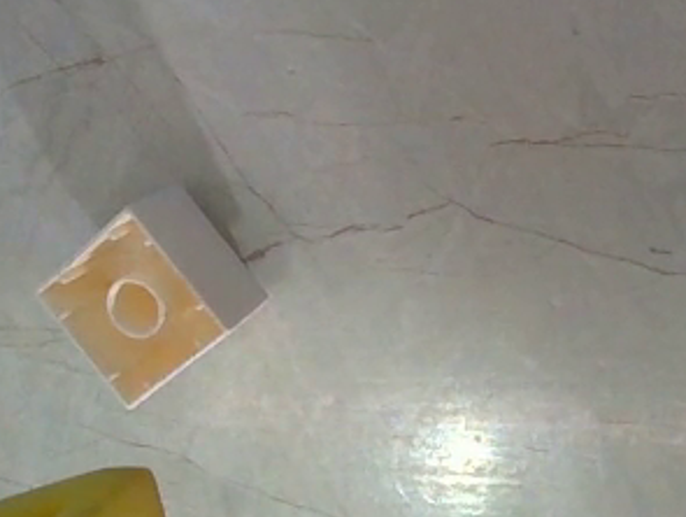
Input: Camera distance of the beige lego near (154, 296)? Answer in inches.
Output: About 7.5 in.
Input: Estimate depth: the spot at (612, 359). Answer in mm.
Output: The camera is 183 mm from the spot at (612, 359).
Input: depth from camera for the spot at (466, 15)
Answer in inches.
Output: Approximately 6.7 in.
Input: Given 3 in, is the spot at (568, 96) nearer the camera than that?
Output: no
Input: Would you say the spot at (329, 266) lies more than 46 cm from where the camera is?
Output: no
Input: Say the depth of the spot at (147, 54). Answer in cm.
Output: I'd say 19.8 cm.
